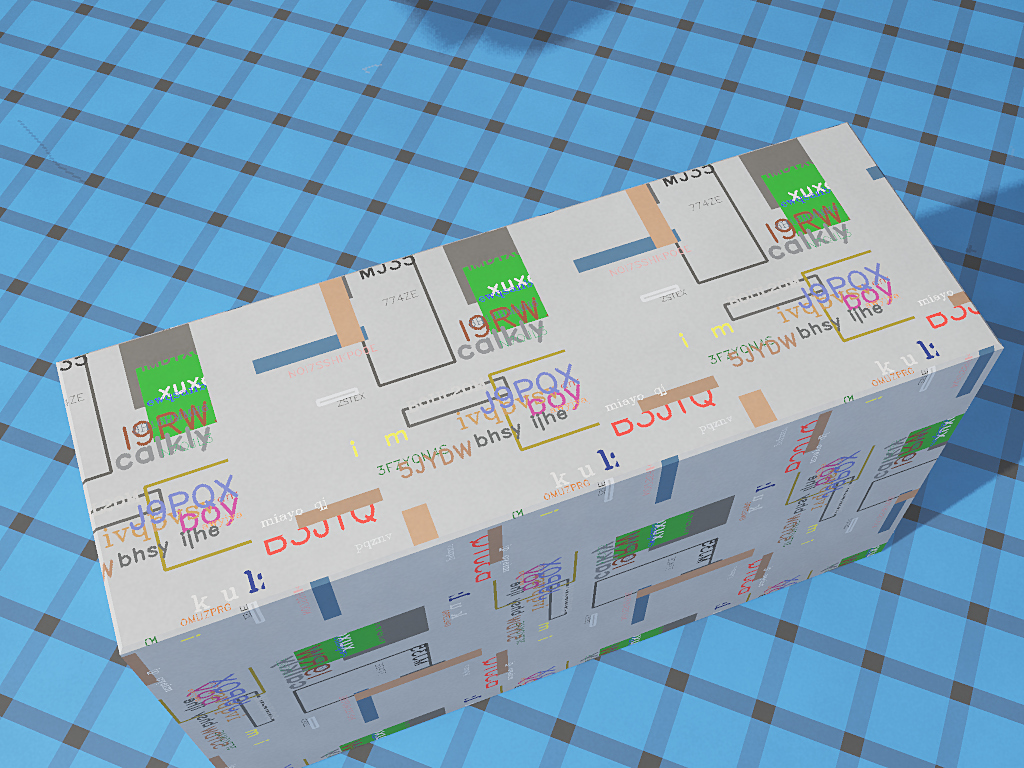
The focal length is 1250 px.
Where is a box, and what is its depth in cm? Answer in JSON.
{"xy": [518, 447], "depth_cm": 21.8}
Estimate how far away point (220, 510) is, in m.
0.212
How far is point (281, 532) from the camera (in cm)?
21.0
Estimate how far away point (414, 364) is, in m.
0.227
